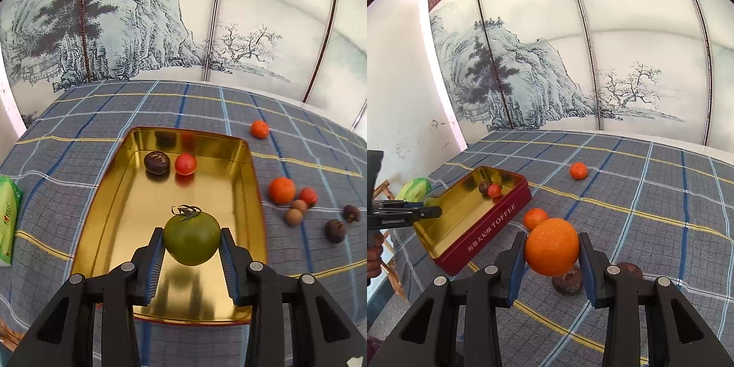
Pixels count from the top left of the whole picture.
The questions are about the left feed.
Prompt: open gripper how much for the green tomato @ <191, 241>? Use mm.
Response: 37 mm

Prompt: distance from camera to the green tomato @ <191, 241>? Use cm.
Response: 10 cm

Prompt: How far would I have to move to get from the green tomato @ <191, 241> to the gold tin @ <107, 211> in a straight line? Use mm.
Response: 147 mm

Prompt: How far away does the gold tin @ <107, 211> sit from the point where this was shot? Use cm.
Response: 20 cm

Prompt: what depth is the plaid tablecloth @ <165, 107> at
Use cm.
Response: 39 cm

